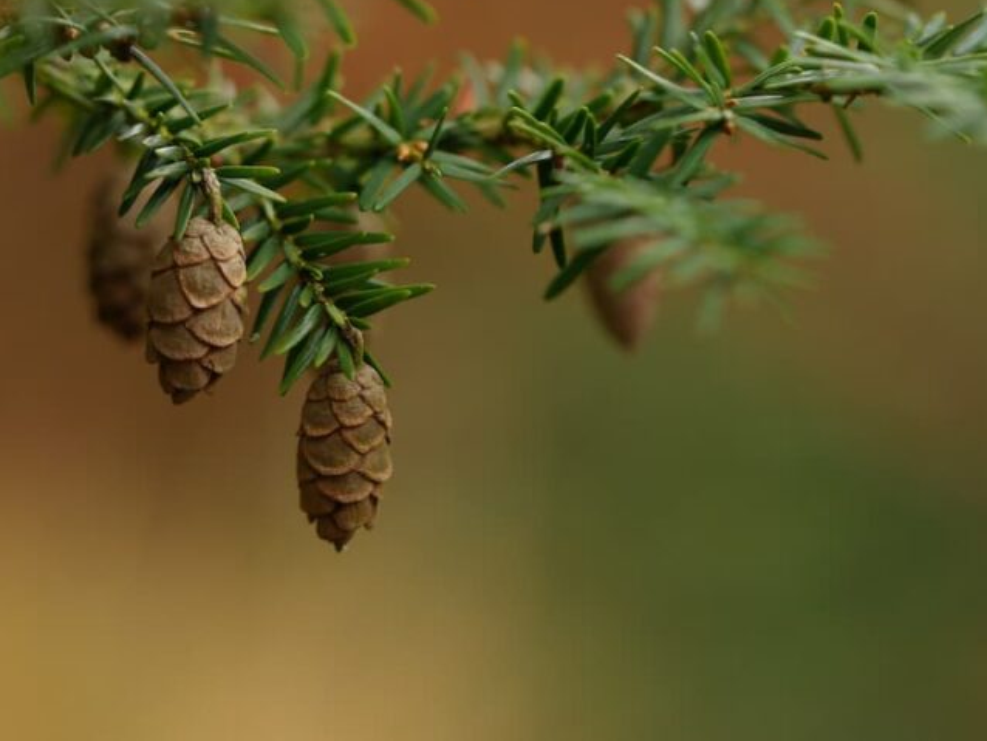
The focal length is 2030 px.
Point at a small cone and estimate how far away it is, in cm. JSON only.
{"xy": [342, 452], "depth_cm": 21.6}
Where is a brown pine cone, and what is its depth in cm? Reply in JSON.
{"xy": [195, 307], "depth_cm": 21.0}
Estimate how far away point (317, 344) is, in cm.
21.5
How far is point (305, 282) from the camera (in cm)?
21.8
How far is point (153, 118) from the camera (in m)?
0.222
